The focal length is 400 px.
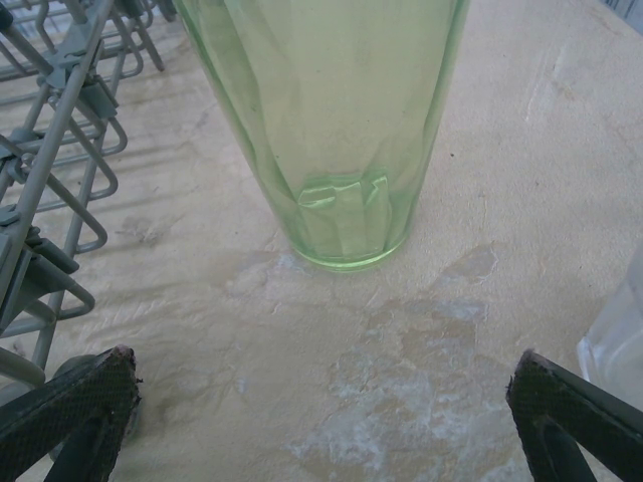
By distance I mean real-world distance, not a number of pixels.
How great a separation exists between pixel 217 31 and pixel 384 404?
0.126 m

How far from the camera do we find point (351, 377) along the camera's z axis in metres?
0.147

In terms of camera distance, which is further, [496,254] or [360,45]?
[496,254]

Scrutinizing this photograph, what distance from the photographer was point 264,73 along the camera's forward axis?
0.303ft

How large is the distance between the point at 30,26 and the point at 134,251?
31.3cm

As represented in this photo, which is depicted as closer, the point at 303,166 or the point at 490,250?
the point at 303,166

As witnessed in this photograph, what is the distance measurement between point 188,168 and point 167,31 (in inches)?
7.52

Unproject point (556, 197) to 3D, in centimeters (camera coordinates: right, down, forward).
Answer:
(11.2, -2.0, 18.6)

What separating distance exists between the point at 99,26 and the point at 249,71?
0.420ft

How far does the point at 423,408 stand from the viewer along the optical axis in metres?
0.138

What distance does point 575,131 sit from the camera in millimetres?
212

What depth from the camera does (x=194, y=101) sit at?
0.272 m

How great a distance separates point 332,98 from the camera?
95 mm

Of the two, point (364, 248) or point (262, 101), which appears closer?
point (262, 101)

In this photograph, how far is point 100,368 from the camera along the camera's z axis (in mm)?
83

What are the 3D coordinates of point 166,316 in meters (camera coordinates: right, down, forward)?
(-0.067, 0.034, 0.173)

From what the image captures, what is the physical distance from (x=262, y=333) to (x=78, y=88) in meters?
0.118

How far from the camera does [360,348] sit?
6.04 inches

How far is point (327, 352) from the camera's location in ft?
0.505

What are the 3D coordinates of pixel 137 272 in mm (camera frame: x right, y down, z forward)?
(-87, 16, 189)

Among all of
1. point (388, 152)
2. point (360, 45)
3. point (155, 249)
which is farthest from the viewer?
point (155, 249)

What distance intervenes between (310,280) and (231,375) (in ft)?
0.166

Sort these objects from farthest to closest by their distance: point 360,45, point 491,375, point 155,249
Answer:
point 155,249, point 491,375, point 360,45
